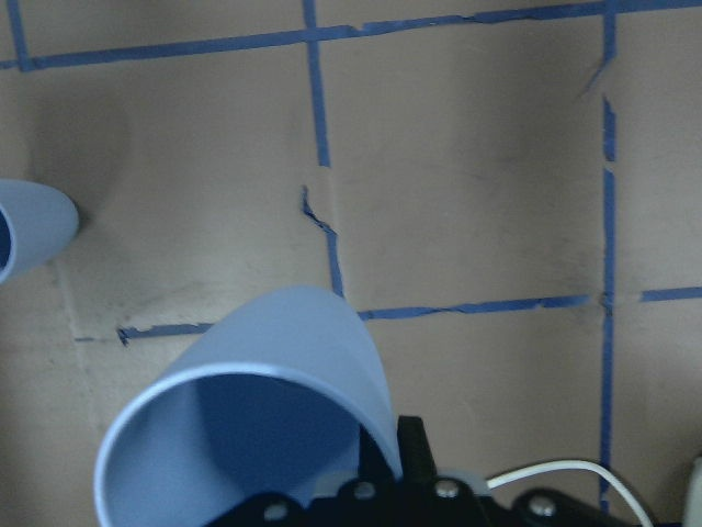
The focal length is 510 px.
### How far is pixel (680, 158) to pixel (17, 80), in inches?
~21.9 inches

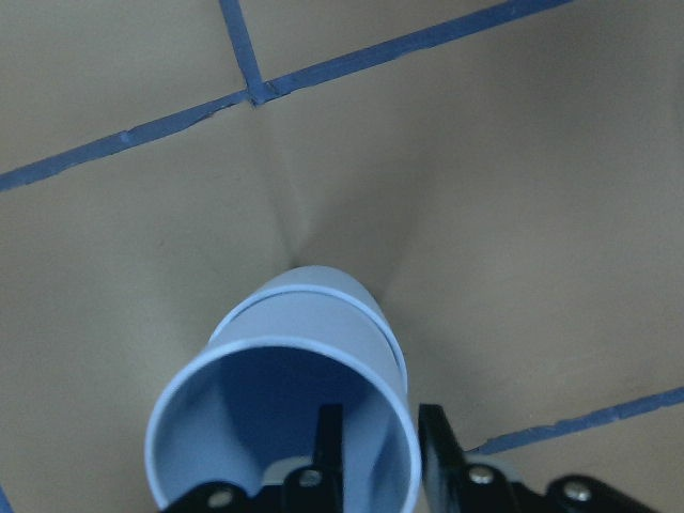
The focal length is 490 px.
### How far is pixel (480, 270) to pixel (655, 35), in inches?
~6.1 inches

